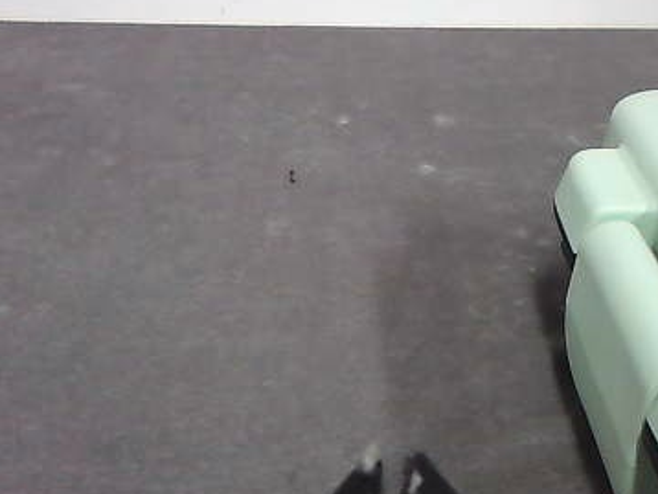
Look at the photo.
What's the spatial distance between the spot at pixel <618, 17> and the spot at pixel <587, 313>? (in cm) Round it. Answer in JSON. Answer: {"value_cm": 50}
Which of the spot at pixel <81, 125> and the spot at pixel <388, 322> is the camera farther from? Answer in JSON. Answer: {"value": "spot at pixel <81, 125>"}
The spot at pixel <587, 313> — depth? (in cm) Round it. Answer in JSON. Answer: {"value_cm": 26}
How far is the spot at pixel <478, 180> from me, looking through this camera? (in cm) Round it. Answer in JSON. Answer: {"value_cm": 46}
What's the depth of the spot at pixel <353, 223> in this frame? (in cm) Round it. Answer in JSON. Answer: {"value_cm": 42}
Tell me how far into the scene the spot at pixel <618, 17> sits, measured from the camera. (in cm) Round it. Answer in JSON. Answer: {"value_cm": 69}
